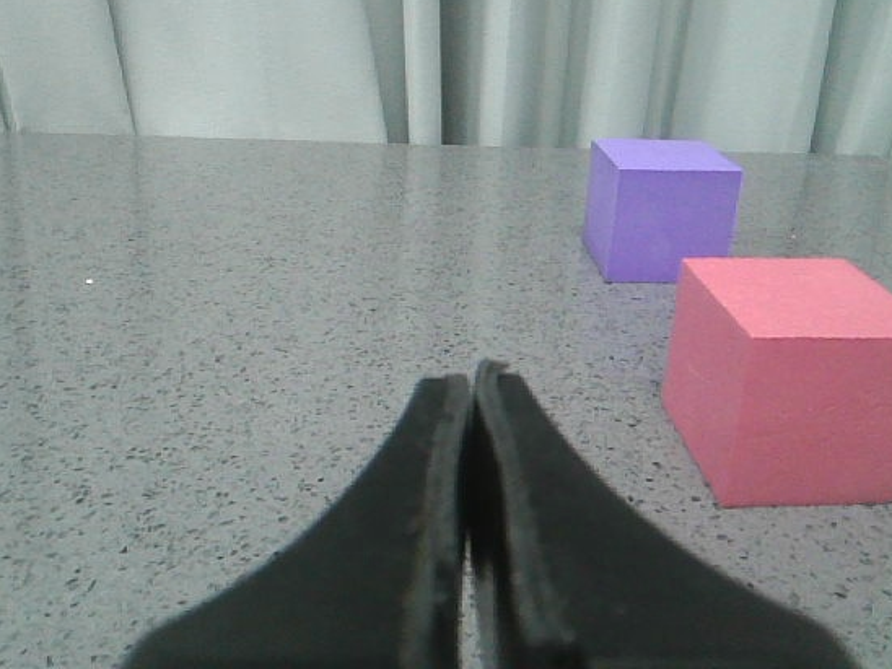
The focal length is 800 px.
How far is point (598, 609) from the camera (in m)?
0.062
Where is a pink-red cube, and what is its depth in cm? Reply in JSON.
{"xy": [803, 376], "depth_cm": 23.2}
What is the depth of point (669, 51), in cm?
67.7
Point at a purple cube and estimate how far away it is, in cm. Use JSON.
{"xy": [664, 207], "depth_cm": 38.9}
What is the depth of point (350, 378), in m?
0.308
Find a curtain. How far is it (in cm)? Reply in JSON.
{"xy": [272, 10], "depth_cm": 61.0}
